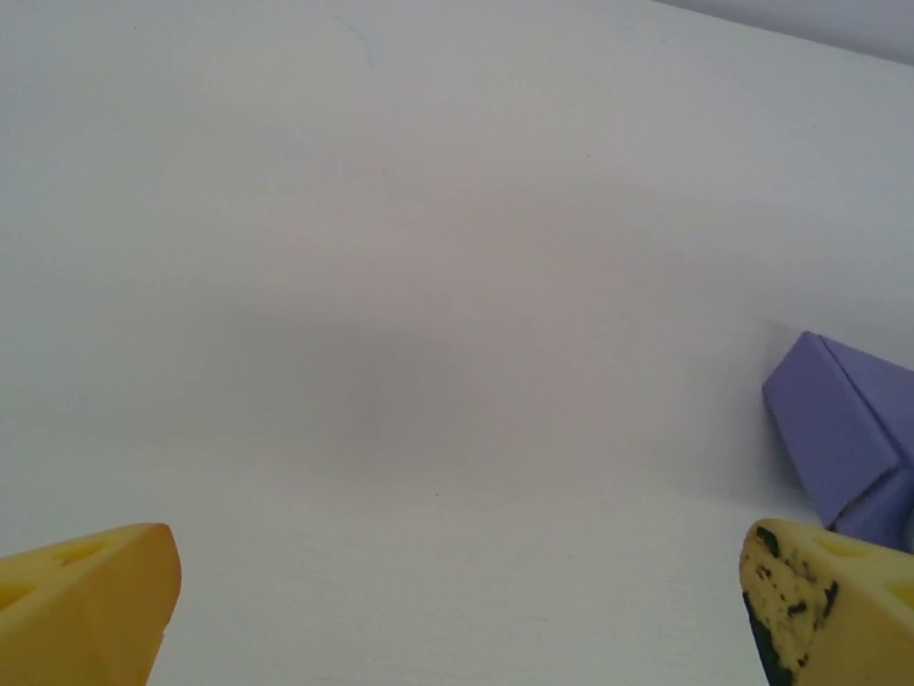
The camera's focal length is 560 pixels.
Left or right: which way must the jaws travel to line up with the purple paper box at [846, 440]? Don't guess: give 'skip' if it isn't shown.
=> right
